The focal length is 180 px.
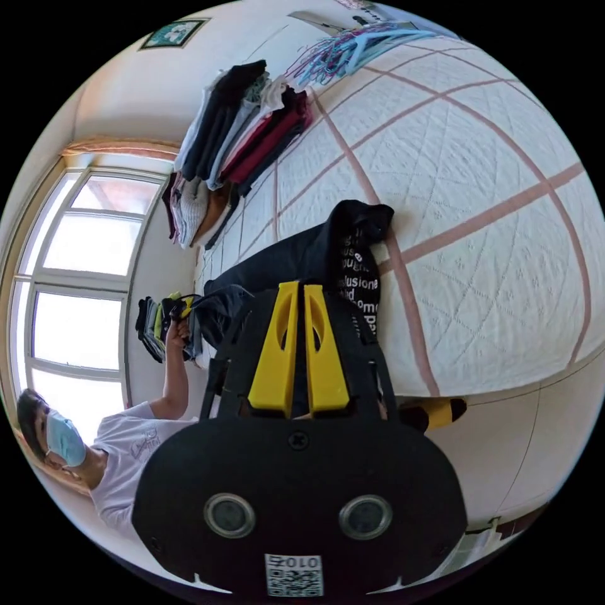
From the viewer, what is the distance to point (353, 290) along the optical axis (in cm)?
17.7

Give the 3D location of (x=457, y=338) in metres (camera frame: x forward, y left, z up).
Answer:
(0.117, -0.135, -0.024)

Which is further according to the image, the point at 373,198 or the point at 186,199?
the point at 186,199

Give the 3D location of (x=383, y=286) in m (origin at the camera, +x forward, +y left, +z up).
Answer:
(0.168, -0.083, 0.024)

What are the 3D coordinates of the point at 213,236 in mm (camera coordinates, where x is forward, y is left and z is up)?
(748, 432, 355)

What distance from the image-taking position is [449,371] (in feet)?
0.43

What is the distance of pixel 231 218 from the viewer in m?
0.62

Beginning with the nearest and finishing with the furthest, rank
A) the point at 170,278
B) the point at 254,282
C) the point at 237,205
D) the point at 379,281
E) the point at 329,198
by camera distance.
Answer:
the point at 379,281
the point at 329,198
the point at 254,282
the point at 237,205
the point at 170,278

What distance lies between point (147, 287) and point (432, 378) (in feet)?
5.51

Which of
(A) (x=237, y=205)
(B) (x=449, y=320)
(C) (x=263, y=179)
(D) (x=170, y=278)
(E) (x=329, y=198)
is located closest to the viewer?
(B) (x=449, y=320)

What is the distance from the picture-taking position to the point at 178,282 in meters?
1.20

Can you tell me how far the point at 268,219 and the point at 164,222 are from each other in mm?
1530

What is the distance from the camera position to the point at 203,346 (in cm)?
79.7

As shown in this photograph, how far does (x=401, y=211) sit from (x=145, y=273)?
5.508ft

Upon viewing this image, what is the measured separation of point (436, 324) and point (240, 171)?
0.62m

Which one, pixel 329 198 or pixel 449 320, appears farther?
pixel 329 198

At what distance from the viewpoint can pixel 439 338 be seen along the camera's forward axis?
0.13m

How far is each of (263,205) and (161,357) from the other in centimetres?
103.4

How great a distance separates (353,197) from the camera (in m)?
0.20

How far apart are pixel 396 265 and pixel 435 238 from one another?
0.05m

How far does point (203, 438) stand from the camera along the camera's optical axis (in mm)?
42

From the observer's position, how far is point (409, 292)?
14.8 centimetres

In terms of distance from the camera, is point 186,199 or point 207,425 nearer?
point 207,425
